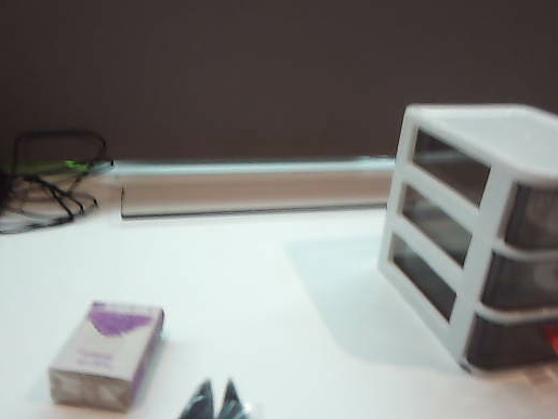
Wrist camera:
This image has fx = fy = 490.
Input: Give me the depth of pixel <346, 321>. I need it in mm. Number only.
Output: 416
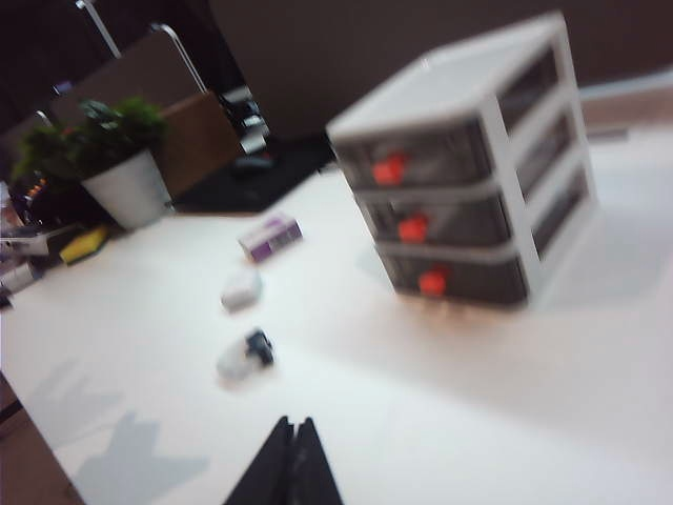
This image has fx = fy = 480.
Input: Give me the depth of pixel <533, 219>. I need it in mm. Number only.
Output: 356
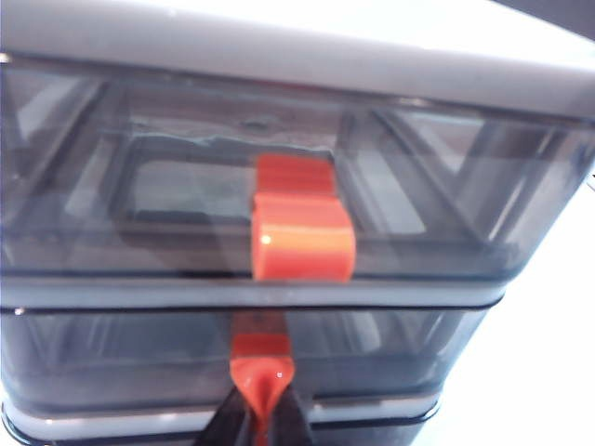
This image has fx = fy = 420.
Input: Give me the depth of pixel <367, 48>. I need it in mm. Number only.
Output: 71
